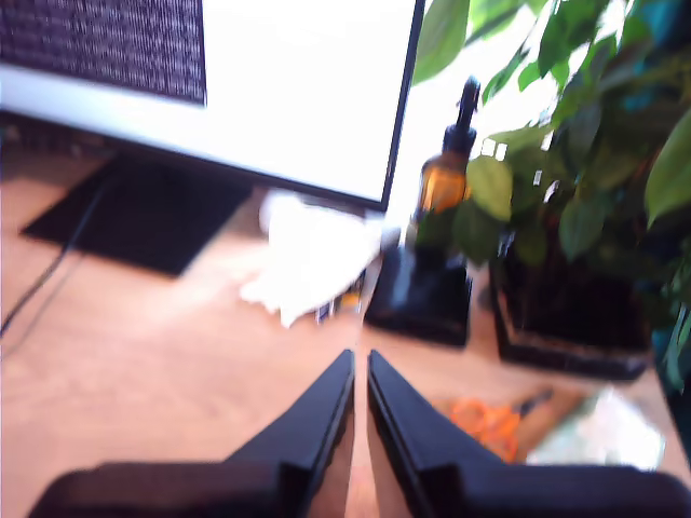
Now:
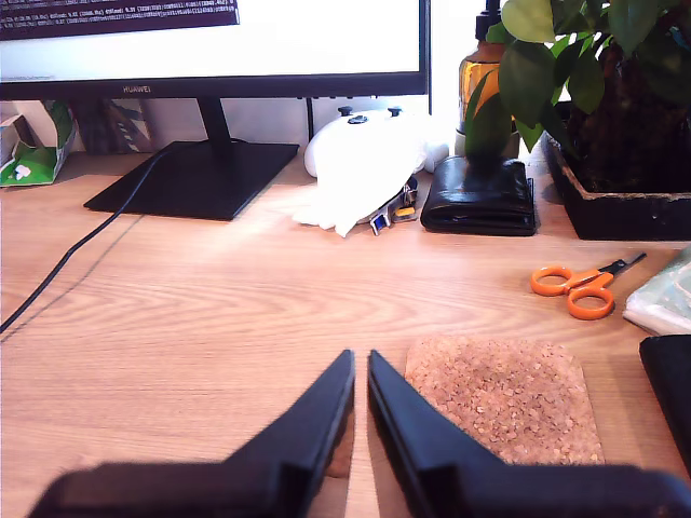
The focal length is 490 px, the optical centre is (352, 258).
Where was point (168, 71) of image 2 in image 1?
[125, 129]
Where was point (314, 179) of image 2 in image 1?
[266, 237]
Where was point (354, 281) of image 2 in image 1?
[291, 387]
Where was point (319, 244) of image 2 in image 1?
[262, 330]
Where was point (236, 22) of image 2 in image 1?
[203, 104]
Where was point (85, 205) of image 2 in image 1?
[21, 233]
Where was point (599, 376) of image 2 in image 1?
out of view
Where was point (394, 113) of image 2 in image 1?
hidden
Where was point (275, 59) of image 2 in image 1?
[241, 149]
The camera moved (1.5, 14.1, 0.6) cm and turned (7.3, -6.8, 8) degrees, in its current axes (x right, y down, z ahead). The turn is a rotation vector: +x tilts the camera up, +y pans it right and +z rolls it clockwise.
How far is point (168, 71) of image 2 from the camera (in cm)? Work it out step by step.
Match in image 1: (125, 129)
Lens distortion: small
With the camera's turn undone = (125, 129) rotated by (-7.3, 6.8, -8) degrees = (186, 225)
Shift in y = 225 - 71 = 154 px
Pixels from centre = 225 - 258 = -33 px
Depth = (focal length * move down - pixels from centre * move ahead) / shift = (490 * 14.1 - (-33) * 0.6) / 154 = (6909 - (-19.8)) / 154 = 6928.8 / 154 = 45.0 cm
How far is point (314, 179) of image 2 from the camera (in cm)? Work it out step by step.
Match in image 1: (266, 237)
Lens distortion: small
With the camera's turn undone = (266, 237) rotated by (-7.3, 6.8, -8) degrees = (327, 307)
Shift in y = 307 - 179 = 128 px
Pixels from centre = 307 - 258 = 49 px
Depth = (focal length * move down - pixels from centre * move ahead) / shift = (490 * 14.1 - 49 * 0.6) / 128 = (6909 - 29.4) / 128 = 6879.6 / 128 = 53.7 cm
